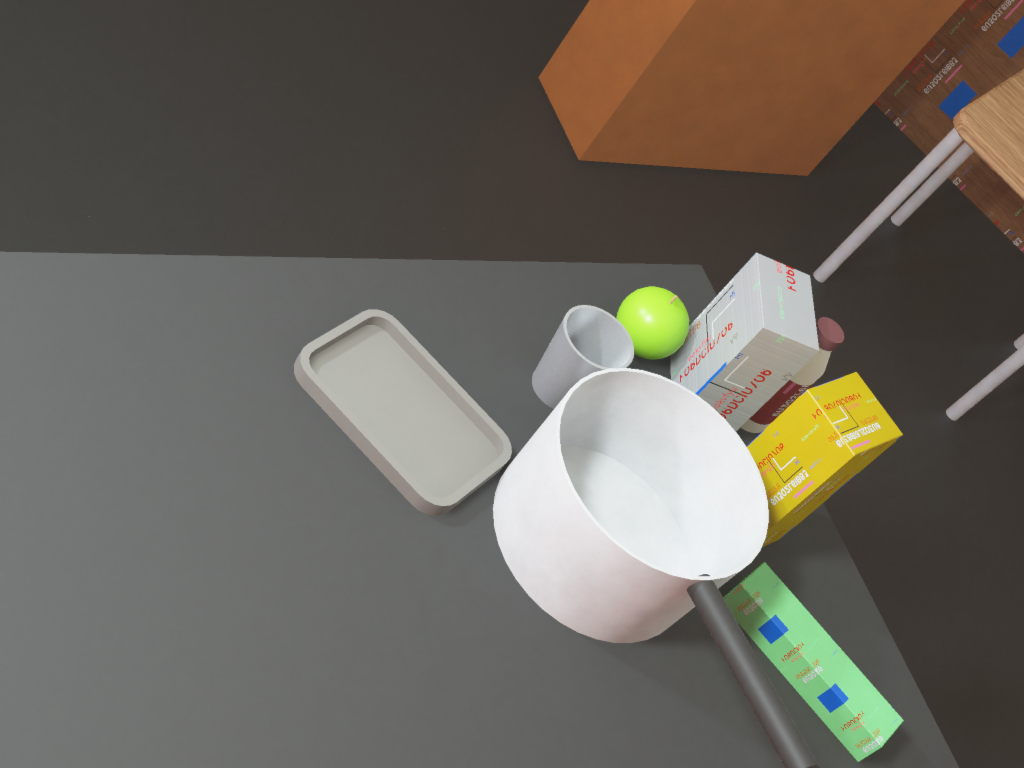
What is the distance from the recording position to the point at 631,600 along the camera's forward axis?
115.9 centimetres

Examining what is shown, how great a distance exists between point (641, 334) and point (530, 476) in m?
0.27

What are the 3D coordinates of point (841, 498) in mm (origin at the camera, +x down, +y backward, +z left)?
(204, -2633, -586)

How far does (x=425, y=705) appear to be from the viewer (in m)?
1.09

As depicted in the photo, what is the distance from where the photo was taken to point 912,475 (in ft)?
9.09

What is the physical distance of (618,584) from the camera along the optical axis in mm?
1147

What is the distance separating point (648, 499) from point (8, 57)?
4.816ft

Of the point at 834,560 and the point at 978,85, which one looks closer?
the point at 834,560

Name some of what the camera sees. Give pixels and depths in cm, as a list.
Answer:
- box (749, 340): 131.8 cm
- cup (591, 341): 134.6 cm

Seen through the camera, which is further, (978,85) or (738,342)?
(978,85)

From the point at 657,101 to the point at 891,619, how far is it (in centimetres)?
103.4

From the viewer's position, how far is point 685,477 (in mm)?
1306

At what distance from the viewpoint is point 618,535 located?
1.28 meters

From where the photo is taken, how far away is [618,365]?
1320mm

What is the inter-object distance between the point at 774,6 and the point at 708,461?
5.214 feet

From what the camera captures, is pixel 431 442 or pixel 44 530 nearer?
pixel 44 530

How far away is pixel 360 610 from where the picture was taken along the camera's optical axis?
1.12 m

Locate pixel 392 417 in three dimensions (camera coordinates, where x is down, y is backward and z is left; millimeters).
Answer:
(28, -1239, 100)
